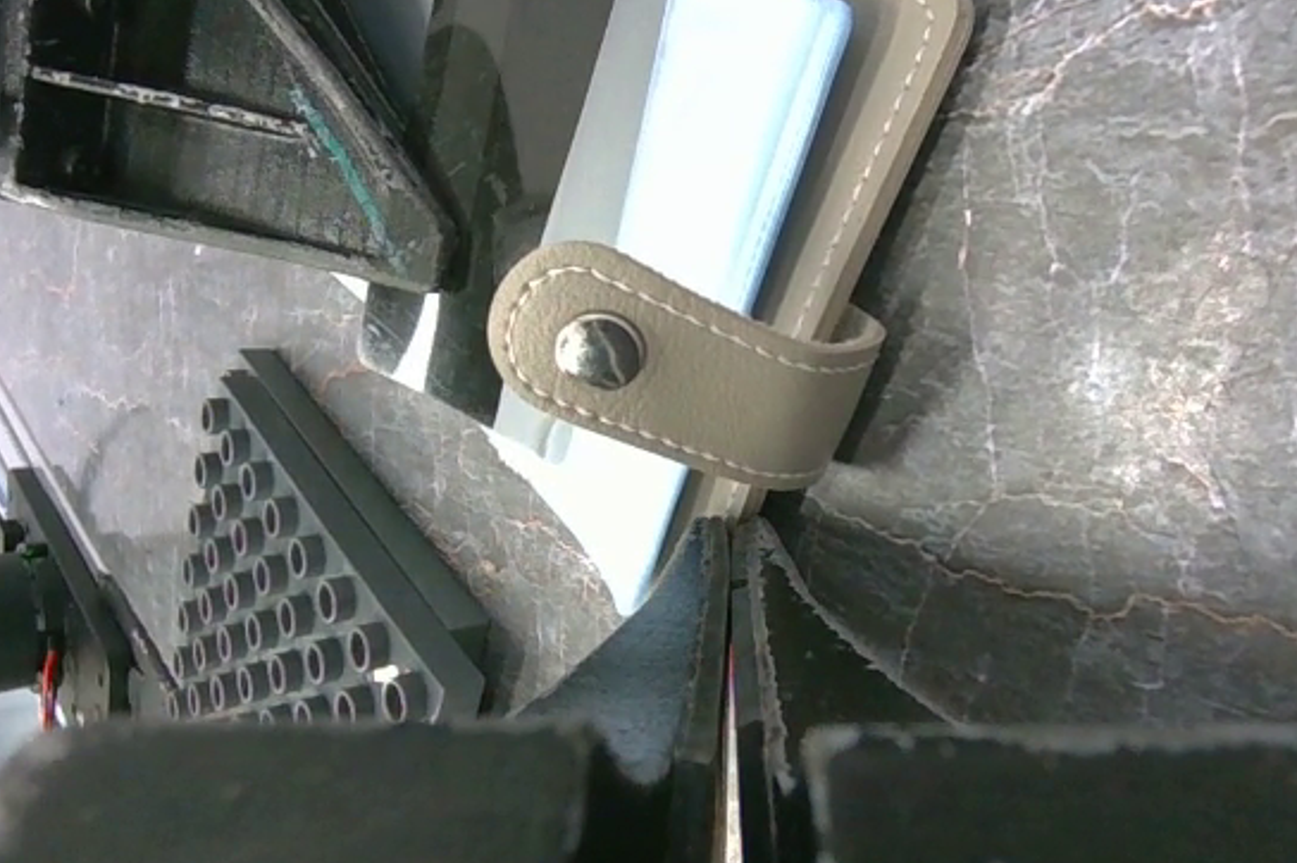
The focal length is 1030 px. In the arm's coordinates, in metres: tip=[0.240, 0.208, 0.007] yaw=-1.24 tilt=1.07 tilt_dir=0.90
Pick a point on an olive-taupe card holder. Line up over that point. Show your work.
Olive-taupe card holder: pixel (737, 404)
Spot straight below the gripper: (760, 531)
Error right in the image ≈ 0.024 m, after correcting for the viewing angle (in raw pixels, the point is left of the landing spot)
Error up in the image ≈ 0.020 m
Image right, in the arm's axes = (cos(yaw), sin(yaw)) = (cos(-1.24), sin(-1.24)) = (0.325, -0.946)
Image up, in the arm's axes = (-sin(yaw), cos(yaw)) = (0.946, 0.325)
Move = error right · image right + error up · image up = 0.024 · (0.325, -0.946) + 0.020 · (0.946, 0.325) = (0.027, -0.016) m
New position = tip + move = (0.240, 0.208) + (0.027, -0.016) = (0.267, 0.192) m
Length of the move = √(0.027² + (-0.016)²) = 0.031 m
Lined up before the move (within 0.02 m)? 0.031 ≥ 0.02, so no
